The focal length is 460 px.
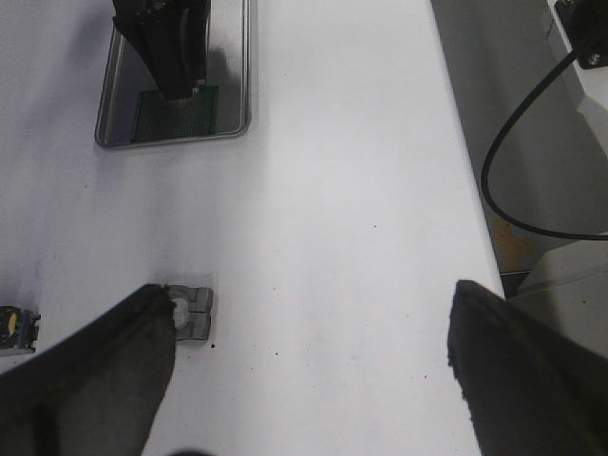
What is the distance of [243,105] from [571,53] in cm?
26.2

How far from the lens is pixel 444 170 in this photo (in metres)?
0.377

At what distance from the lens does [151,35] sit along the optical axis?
0.352 metres

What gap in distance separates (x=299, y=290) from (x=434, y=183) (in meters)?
0.137

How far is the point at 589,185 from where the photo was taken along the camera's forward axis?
1132 millimetres

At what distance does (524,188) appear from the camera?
3.790 ft

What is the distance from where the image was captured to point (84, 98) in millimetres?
459

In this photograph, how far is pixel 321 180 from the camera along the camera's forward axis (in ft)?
1.271

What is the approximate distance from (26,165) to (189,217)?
0.172m

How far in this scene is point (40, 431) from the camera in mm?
63

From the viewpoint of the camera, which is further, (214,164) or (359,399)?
(214,164)

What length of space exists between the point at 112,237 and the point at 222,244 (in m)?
0.096

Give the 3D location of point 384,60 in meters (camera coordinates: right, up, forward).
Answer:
(0.073, 0.135, 0.432)

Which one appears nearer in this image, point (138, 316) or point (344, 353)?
point (138, 316)

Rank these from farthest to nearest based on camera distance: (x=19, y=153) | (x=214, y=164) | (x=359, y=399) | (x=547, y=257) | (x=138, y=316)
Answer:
(x=547, y=257) > (x=19, y=153) > (x=214, y=164) > (x=359, y=399) > (x=138, y=316)

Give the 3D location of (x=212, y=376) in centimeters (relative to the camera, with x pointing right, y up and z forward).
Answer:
(-6.6, -12.1, 33.2)

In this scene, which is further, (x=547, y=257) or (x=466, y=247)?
(x=547, y=257)

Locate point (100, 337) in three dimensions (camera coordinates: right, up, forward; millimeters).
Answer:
(-36, -23, 82)

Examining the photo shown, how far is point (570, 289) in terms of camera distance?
0.665 m

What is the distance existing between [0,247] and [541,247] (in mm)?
1014

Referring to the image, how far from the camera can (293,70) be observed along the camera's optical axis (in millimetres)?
441

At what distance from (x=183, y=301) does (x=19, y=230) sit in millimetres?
172

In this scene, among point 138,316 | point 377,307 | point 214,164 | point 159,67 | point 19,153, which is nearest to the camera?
point 138,316
